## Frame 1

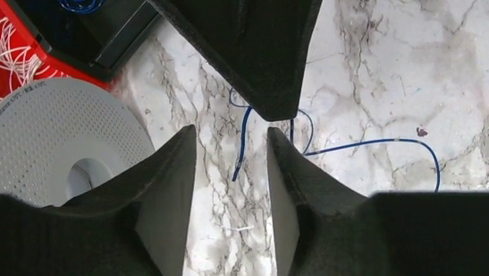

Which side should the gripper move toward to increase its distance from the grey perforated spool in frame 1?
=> right
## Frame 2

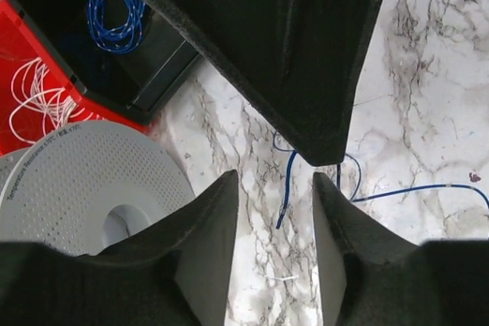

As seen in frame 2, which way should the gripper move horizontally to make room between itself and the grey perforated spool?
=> right
